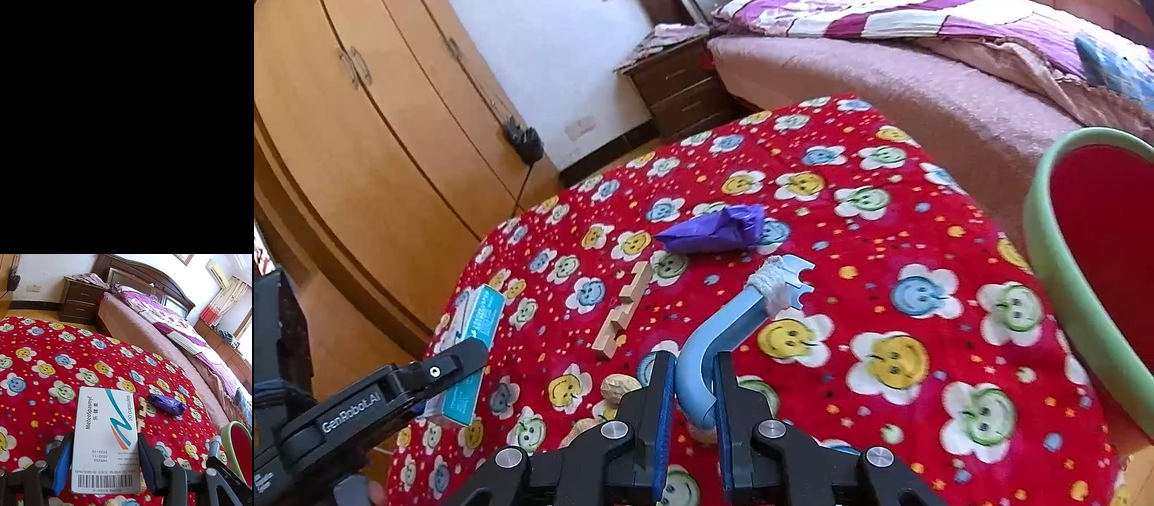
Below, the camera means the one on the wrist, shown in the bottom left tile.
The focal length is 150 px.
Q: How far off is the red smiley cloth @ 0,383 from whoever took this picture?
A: 16.9cm
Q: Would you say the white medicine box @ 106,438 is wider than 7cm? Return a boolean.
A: false
